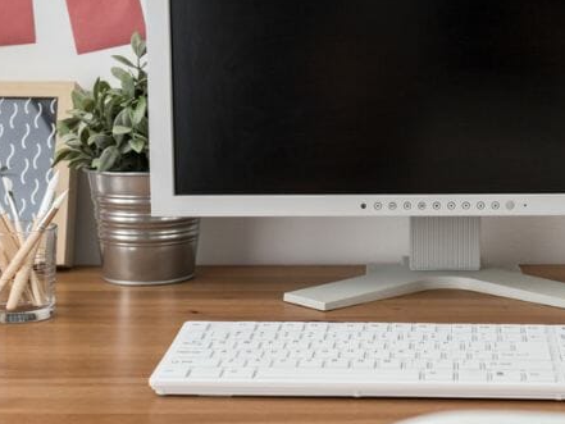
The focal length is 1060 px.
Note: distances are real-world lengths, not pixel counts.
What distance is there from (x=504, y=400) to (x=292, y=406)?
17cm

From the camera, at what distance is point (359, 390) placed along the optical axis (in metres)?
0.84

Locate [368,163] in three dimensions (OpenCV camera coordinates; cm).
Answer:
(9, -5, 116)

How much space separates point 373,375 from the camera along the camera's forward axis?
85cm

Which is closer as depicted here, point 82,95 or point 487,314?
point 487,314

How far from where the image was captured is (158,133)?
3.87 ft

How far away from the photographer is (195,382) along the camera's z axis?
862 mm

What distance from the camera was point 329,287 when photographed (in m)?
1.20

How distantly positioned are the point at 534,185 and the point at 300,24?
0.31m

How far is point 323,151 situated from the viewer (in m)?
1.16

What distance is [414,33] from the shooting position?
3.71 ft

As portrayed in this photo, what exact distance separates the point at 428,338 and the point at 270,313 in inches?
9.4

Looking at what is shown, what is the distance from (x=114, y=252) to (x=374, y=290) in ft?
1.06

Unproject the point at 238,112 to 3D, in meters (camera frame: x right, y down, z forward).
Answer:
(-0.05, -0.11, 1.17)

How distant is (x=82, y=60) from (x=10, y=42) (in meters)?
0.09

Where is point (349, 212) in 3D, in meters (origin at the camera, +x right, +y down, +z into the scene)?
(0.07, 0.00, 1.16)

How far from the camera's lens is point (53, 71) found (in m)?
1.43

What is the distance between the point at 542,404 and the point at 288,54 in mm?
505

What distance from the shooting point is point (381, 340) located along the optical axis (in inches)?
37.3
